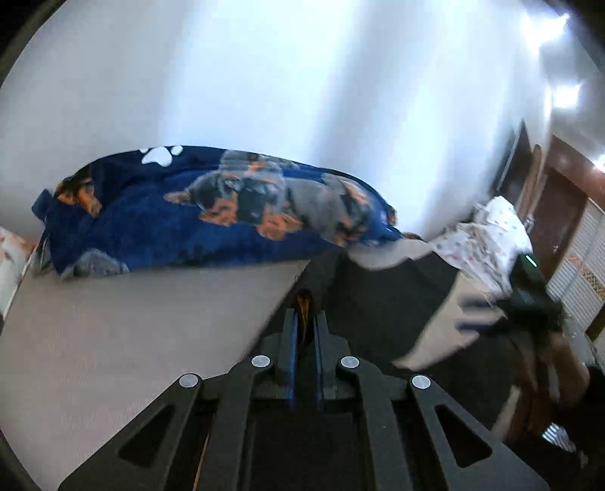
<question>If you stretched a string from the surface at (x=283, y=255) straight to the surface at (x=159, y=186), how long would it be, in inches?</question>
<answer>around 9.9 inches</answer>
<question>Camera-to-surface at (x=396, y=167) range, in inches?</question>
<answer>around 26.4 inches</answer>
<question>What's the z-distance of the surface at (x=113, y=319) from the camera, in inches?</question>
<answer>around 8.5 inches</answer>
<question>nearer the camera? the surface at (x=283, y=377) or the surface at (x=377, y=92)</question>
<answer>the surface at (x=283, y=377)</answer>
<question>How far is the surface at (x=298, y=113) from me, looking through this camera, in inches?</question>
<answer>around 17.5 inches</answer>
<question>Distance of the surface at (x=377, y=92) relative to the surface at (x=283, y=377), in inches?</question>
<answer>around 25.9 inches</answer>
